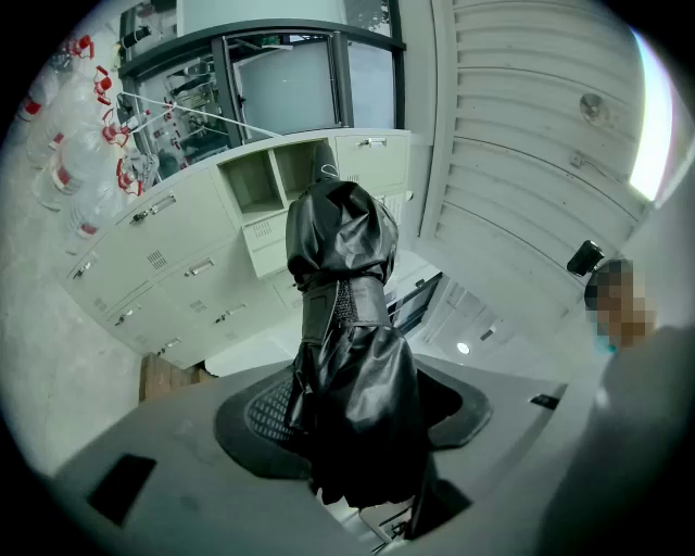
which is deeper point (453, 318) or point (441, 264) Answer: point (453, 318)
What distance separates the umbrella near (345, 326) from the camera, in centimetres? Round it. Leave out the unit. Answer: 9
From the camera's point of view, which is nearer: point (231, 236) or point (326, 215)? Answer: point (326, 215)
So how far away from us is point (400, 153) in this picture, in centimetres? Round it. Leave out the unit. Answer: 71
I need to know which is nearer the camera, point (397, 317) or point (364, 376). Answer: point (364, 376)
